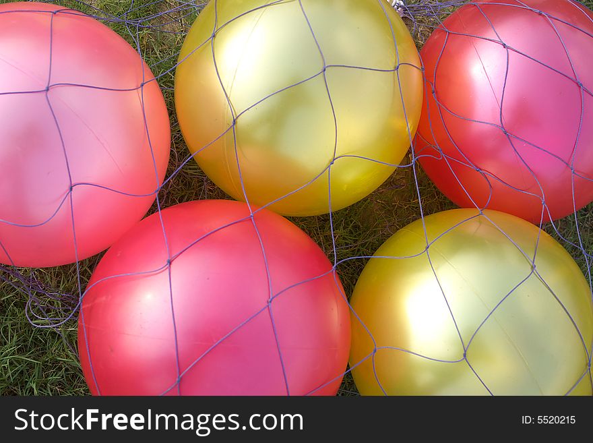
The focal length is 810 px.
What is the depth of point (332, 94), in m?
0.700
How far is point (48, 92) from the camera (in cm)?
66.8
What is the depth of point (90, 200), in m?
0.690
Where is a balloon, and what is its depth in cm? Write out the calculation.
Position in the image: (213, 307)
Opposite edges: (82, 309), (347, 307)
Size in pixels = sqrt((347 - 82)**2 + (309 - 307)**2) = 265 px
Real size ~ 22.0 cm
Distance from the camera = focal length * real size / size in pixels = 810 * 22.0 / 265 = 67.2 cm
